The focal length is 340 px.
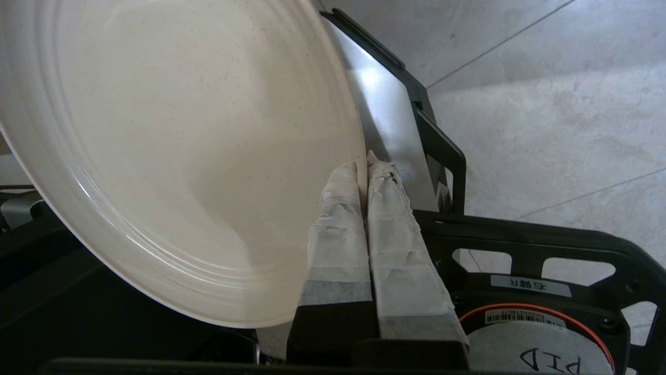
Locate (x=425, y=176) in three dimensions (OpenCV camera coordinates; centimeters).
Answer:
(12.9, -1.7, 48.1)

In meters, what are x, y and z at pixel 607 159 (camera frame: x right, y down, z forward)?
(0.486, -0.053, 0.590)

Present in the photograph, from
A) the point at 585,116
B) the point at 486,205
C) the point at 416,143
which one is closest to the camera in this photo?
the point at 416,143

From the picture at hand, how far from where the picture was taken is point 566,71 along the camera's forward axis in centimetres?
55.7

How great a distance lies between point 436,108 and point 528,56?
0.174 metres

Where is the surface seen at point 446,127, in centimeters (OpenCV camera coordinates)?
(22.1, -12.3, 66.8)

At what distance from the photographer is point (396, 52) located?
64.0 cm

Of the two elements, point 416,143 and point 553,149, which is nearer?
point 416,143

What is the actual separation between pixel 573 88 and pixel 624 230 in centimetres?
30.0

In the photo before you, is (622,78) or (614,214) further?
(614,214)

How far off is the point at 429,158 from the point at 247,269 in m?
0.355

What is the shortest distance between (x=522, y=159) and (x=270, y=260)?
611 mm

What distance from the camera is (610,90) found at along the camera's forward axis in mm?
546

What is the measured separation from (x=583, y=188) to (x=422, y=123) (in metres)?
0.393

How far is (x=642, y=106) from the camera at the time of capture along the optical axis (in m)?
0.540

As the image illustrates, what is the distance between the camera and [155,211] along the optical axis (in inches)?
7.96

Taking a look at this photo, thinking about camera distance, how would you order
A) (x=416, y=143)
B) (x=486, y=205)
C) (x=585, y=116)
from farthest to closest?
(x=486, y=205) > (x=585, y=116) > (x=416, y=143)

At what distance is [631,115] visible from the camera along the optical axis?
551mm

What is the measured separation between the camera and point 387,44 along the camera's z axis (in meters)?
0.639

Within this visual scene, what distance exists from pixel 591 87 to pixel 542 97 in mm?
71

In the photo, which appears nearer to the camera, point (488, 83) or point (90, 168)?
point (90, 168)

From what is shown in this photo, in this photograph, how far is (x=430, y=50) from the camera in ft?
2.026

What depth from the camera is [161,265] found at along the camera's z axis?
0.665 feet
